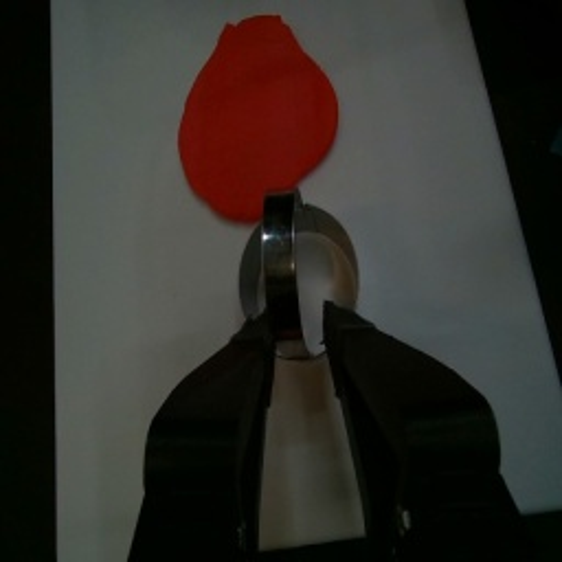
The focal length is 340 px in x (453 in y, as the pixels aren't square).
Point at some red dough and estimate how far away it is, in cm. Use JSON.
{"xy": [260, 115], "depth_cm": 21.0}
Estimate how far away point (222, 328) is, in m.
0.203
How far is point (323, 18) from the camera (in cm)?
22.3
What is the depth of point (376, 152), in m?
0.201
